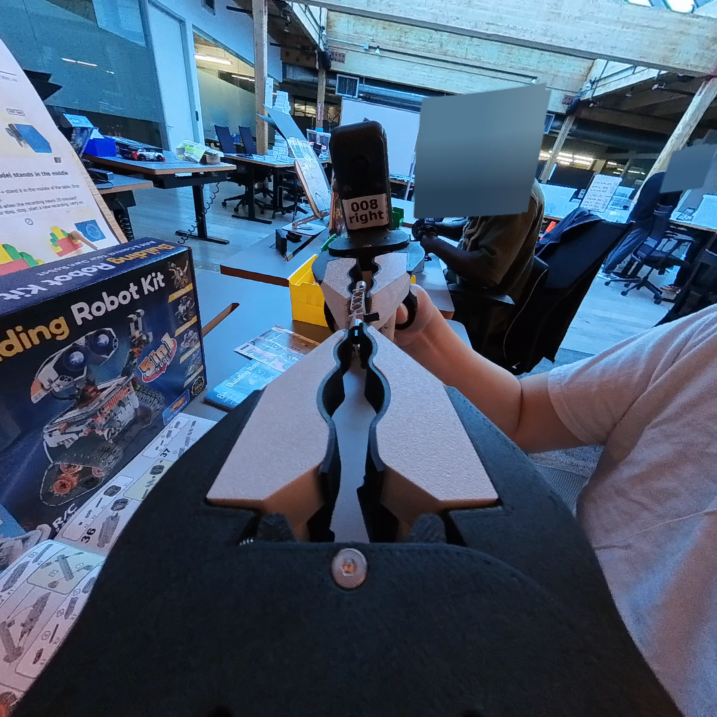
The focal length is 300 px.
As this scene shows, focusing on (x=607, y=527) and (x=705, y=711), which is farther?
(x=607, y=527)

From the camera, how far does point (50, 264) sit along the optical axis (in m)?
0.269

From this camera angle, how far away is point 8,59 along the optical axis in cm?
31.1

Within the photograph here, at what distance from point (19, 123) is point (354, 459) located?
1.746 ft

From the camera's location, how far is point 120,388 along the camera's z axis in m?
0.314

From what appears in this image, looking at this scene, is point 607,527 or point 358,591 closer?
point 358,591

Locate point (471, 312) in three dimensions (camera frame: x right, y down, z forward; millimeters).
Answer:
(433, -177, 1154)

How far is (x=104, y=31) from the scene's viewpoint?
3846 mm

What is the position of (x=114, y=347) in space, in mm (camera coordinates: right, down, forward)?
(-239, -11, 295)

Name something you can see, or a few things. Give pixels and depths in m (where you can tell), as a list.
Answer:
- small black pin (371, 316)
- robot kit box (97, 349): 0.277 m

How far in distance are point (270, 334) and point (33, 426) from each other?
1.394 ft

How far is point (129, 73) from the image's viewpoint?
428.6cm

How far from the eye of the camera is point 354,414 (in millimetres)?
495

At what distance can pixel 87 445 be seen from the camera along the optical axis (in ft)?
0.970

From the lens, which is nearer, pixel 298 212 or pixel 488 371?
pixel 488 371

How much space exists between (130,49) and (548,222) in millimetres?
6214

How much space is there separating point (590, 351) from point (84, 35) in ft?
21.721

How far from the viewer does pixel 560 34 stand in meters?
4.351
